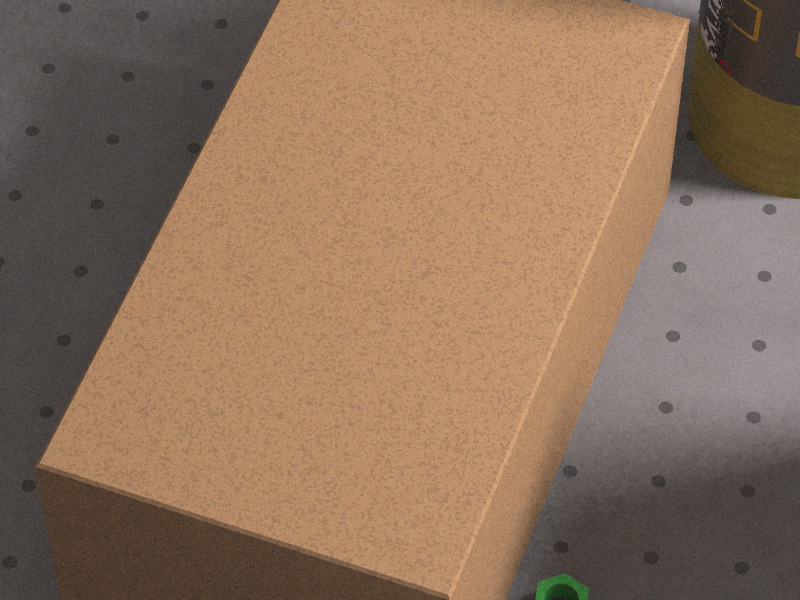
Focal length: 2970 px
Is it the case that the point at (334, 583) lies farther from the camera than the point at (701, 160)? Write 1 for yes and 0 for no.
0

The point at (476, 102) — depth? Give it in m.
0.741

I'd like the distance from the camera to the point at (528, 339). Give it in m.
0.700

